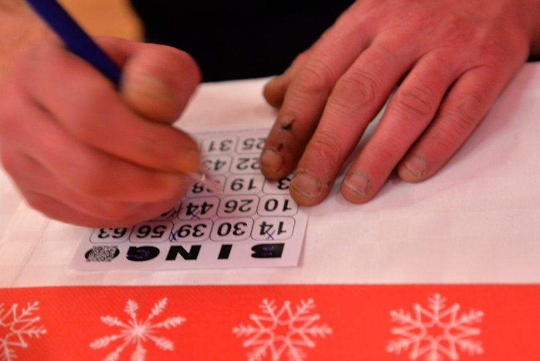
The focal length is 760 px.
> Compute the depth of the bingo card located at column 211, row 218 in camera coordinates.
Close to 32.2 centimeters.
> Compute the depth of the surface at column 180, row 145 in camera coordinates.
Close to 26.4 centimeters.
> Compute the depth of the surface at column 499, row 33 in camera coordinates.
Close to 34.3 centimeters.
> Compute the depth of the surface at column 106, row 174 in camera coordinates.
Close to 26.4 centimeters.
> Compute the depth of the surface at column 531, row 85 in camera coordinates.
Close to 34.3 centimeters.
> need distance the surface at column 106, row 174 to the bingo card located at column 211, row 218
I get 6.9 centimeters.
